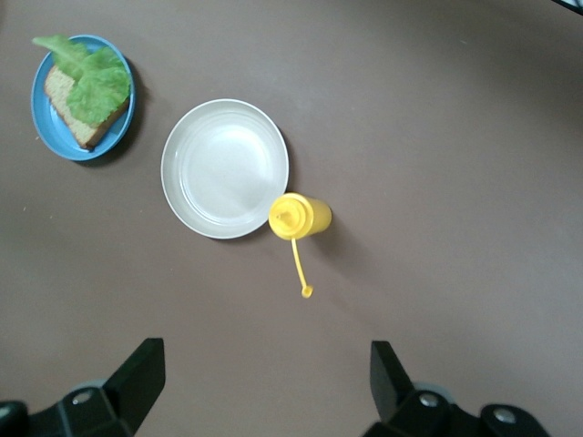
point [259, 20] distance from viewpoint ... 51.0 cm
estimated depth of point [144, 267] ... 56.9 cm
nearest pick (point [16, 271], point [232, 421]) ... point [232, 421]
nearer to lens (point [296, 166] / point [91, 229]) ... point [296, 166]
